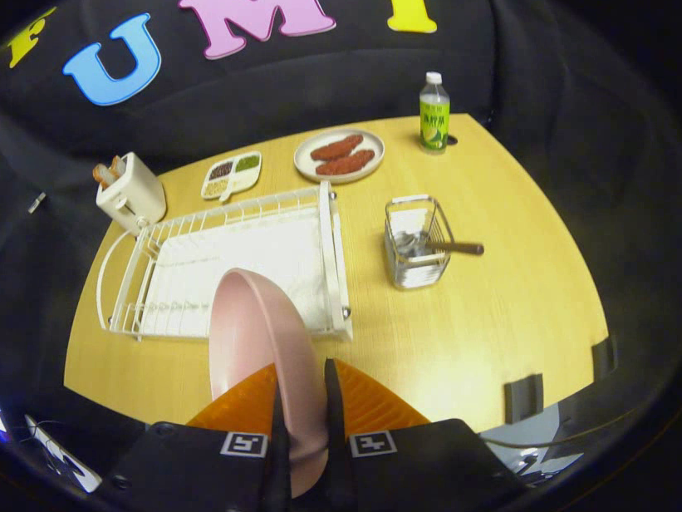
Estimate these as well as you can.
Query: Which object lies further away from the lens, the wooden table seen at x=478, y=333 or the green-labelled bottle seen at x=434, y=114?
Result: the green-labelled bottle
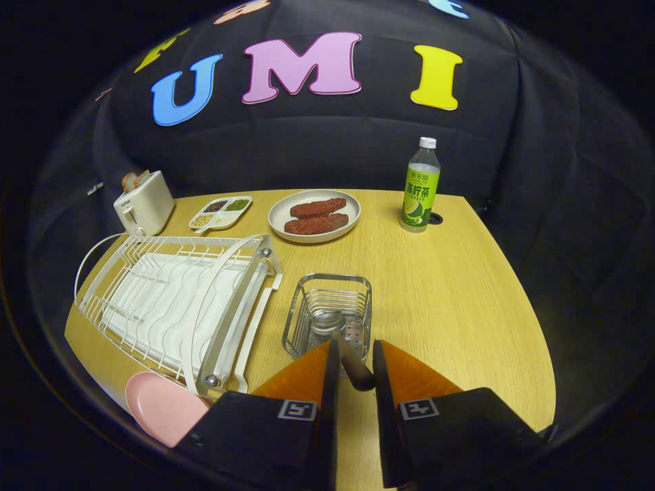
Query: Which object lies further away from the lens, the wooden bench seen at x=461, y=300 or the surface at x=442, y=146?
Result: the surface at x=442, y=146
